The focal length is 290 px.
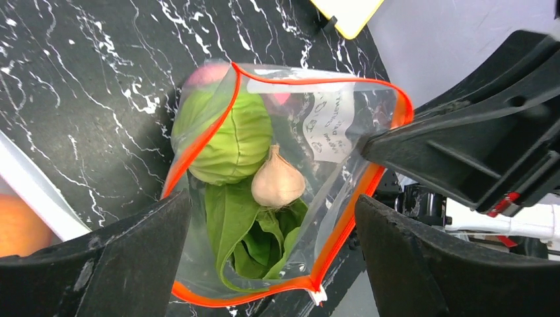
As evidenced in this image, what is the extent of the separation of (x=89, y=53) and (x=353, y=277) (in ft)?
1.801

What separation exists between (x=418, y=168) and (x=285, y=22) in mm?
414

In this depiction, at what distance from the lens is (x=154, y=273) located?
4.19 inches

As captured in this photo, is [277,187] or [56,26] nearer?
[277,187]

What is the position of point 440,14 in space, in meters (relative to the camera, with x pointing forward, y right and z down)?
(0.587, 0.344, -0.307)

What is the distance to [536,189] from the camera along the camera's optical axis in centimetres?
16.0

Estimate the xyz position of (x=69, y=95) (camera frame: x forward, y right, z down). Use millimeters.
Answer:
(302, -220, -70)

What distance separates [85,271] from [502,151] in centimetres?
20.5

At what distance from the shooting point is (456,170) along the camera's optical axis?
0.570 ft

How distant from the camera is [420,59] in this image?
0.660 m

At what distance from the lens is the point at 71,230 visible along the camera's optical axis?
0.177 m

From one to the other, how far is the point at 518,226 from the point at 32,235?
0.591 m

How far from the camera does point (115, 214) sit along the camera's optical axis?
32.0 centimetres

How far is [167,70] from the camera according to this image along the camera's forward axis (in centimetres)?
36.7

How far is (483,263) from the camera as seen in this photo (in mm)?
57

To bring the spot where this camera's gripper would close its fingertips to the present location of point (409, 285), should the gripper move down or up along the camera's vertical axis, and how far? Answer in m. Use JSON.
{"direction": "down", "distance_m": 0.020}

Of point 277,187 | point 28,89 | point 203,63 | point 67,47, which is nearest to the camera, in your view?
point 277,187

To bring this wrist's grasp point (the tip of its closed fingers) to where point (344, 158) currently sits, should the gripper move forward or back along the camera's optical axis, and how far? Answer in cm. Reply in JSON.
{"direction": "forward", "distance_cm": 3.2}

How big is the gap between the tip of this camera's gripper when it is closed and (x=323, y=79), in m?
0.069

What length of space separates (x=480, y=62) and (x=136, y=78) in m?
0.653

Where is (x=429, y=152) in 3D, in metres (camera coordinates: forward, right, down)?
(0.165, 0.090, -0.005)

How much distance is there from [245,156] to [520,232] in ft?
1.460

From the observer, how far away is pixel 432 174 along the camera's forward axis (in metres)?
0.174

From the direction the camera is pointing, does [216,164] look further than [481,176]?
Yes

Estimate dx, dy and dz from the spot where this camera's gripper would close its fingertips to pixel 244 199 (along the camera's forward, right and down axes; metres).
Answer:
(0.106, -0.025, 0.016)

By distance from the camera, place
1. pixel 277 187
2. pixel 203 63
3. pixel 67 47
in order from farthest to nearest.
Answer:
pixel 203 63
pixel 67 47
pixel 277 187
